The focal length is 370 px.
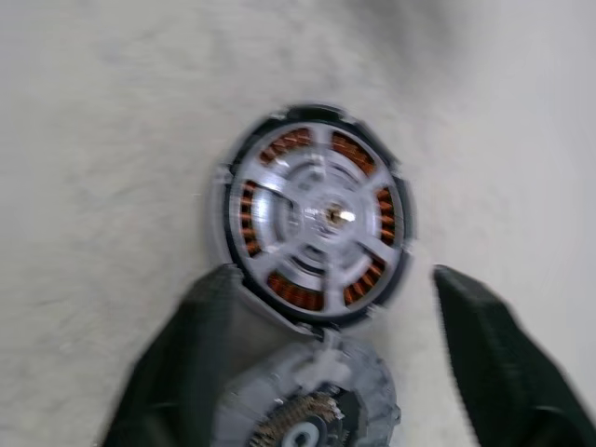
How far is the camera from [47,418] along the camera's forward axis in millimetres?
104

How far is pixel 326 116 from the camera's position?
0.492ft

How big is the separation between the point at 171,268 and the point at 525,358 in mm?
104

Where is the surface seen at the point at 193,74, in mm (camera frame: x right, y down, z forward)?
(-39, -58, 144)

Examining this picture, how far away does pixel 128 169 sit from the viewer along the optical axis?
0.126 metres

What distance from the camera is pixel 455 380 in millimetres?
89

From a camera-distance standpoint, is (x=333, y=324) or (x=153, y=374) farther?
(x=333, y=324)

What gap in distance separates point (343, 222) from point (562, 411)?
9.2 cm

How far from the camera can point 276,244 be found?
0.431 feet

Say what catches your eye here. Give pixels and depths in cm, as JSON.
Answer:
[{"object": "spoked rotor", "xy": [317, 217], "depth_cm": 13.9}, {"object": "lid", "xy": [312, 405], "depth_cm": 12.4}]

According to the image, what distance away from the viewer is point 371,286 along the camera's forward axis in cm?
14.6

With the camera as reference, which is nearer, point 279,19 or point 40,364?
point 40,364

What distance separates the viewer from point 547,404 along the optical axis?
2.44 inches

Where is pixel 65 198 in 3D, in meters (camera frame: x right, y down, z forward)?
(-0.072, -0.008, 0.116)

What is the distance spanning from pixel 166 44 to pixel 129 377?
0.123 m

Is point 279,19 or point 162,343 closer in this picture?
point 162,343

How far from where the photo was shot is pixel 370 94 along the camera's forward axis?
7.51 inches
